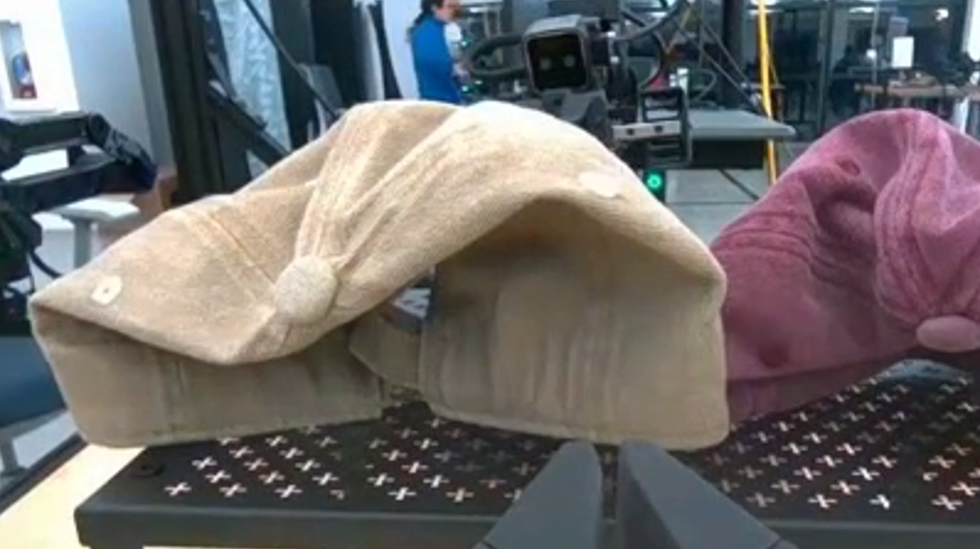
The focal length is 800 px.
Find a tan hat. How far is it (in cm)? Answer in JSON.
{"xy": [227, 331], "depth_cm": 21.2}
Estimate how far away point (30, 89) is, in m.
3.546
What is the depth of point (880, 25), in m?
4.337
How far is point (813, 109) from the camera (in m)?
4.503
